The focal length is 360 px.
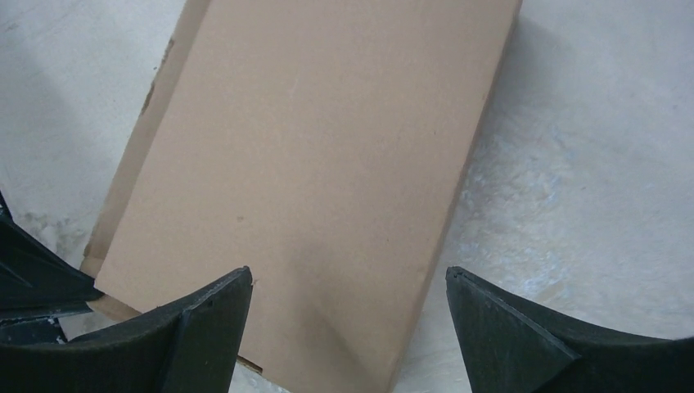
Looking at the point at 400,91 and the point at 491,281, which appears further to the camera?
the point at 491,281

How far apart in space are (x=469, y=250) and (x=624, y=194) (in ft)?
0.312

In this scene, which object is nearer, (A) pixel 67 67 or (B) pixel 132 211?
(B) pixel 132 211

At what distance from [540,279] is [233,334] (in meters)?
0.176

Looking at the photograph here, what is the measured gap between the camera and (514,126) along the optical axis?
228mm

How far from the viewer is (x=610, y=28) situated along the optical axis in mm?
224

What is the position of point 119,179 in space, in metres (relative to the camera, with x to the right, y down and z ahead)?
(-0.155, -0.014, 0.234)

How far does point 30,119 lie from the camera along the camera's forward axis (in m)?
0.335

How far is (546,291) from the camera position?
20.9cm

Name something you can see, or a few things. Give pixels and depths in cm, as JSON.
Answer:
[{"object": "lid", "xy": [311, 164], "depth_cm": 19.0}]

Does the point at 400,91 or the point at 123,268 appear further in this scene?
the point at 123,268

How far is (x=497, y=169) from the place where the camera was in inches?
8.92

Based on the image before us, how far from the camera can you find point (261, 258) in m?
0.187

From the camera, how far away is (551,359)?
2.90 inches

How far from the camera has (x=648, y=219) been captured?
0.202 metres

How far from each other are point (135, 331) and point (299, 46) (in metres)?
0.172

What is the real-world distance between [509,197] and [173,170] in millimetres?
206

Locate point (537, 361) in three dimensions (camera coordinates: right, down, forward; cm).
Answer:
(4.2, 3.6, 7.9)
